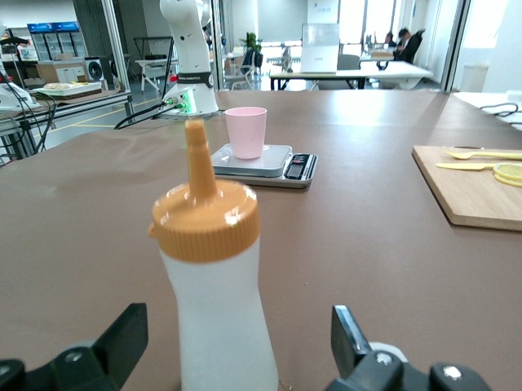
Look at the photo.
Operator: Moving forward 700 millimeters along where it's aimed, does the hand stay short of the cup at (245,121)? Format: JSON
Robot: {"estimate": false}
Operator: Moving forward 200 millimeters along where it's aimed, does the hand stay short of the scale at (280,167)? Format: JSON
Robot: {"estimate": true}
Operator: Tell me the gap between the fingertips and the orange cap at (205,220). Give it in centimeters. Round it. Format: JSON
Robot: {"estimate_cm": 6}
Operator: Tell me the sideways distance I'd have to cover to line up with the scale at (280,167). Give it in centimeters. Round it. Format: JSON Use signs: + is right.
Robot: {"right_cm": 4}
